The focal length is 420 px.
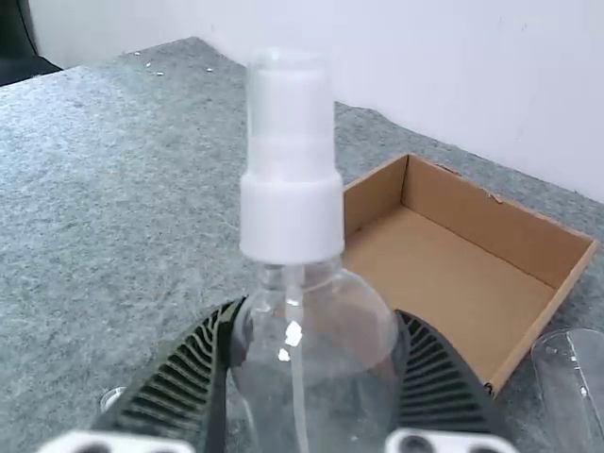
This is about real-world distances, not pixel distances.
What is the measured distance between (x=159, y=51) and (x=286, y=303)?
72.0 cm

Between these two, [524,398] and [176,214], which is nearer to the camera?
[524,398]

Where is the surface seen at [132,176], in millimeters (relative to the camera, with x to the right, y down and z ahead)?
(-189, -54, 453)

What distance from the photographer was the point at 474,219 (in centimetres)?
38.0

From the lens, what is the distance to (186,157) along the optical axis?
0.50 metres

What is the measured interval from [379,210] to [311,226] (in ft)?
1.09

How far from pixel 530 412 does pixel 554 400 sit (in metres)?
0.02

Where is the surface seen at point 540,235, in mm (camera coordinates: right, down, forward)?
(183, 6, 342)

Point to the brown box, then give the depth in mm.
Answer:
[557, 247], 336 mm

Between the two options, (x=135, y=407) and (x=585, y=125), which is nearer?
(x=135, y=407)

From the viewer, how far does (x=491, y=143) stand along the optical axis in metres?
0.54

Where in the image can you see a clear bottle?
(310, 348)

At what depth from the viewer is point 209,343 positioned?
0.358 ft

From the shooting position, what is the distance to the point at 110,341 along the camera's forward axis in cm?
29.4

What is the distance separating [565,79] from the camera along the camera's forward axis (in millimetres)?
444

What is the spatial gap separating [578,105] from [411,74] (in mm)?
198

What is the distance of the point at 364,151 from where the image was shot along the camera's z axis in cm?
55.7

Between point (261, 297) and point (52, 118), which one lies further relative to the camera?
point (52, 118)

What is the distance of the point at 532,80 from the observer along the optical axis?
46.6 centimetres
